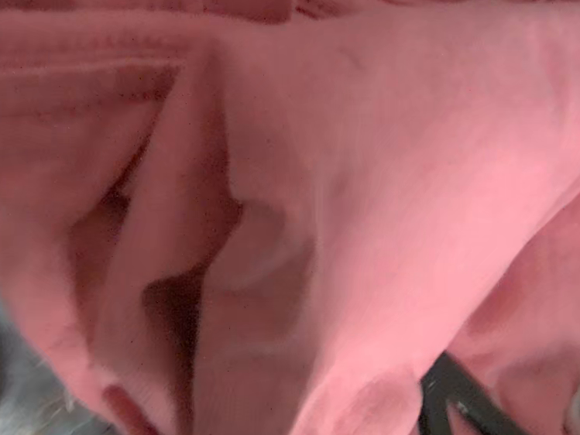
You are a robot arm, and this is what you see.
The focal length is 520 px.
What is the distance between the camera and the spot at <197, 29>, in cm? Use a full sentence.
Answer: The spot at <197, 29> has a depth from the camera of 8.4 cm.
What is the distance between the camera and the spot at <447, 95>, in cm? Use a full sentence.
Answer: The spot at <447, 95> has a depth from the camera of 10.5 cm.
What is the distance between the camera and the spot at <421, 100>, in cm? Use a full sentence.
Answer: The spot at <421, 100> has a depth from the camera of 10.0 cm.
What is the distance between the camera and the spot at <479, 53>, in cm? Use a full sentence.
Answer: The spot at <479, 53> has a depth from the camera of 11.3 cm.
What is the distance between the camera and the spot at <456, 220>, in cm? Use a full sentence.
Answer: The spot at <456, 220> has a depth from the camera of 11.5 cm.
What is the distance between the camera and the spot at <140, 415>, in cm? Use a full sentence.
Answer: The spot at <140, 415> has a depth from the camera of 10.0 cm.
